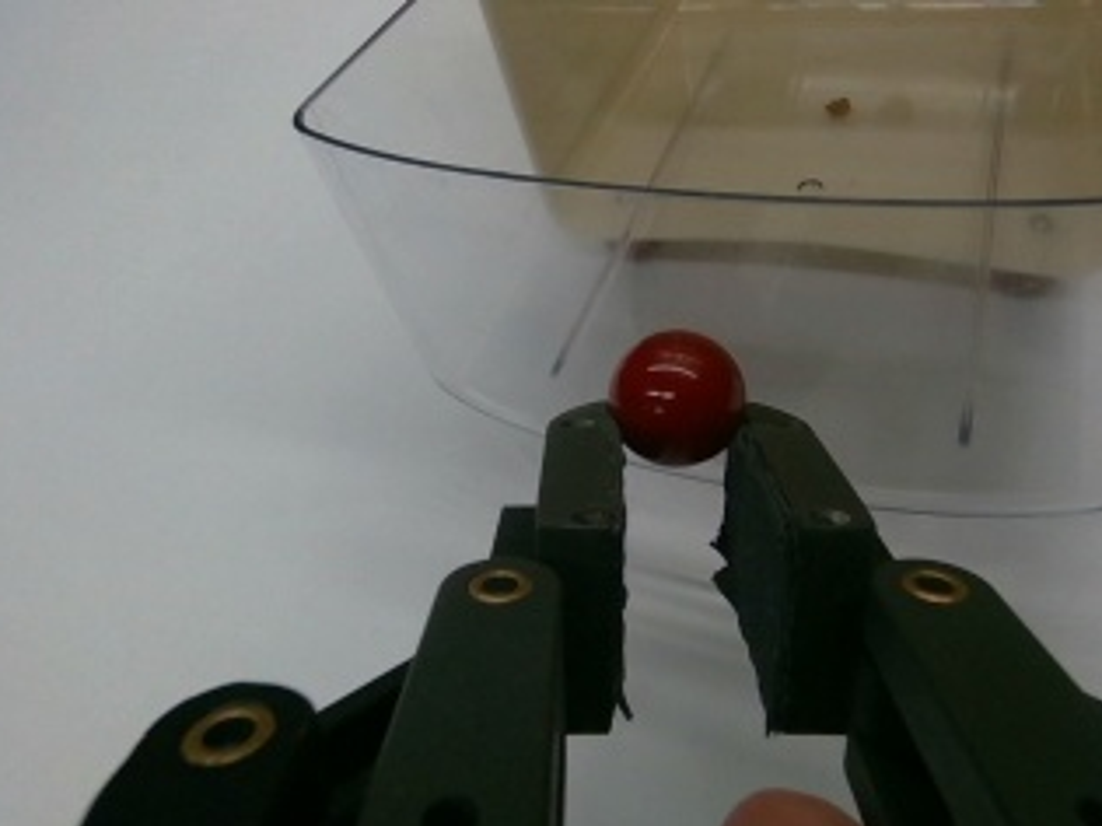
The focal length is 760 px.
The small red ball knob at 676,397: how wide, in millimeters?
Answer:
18
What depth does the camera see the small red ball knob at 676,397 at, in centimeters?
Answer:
9.8
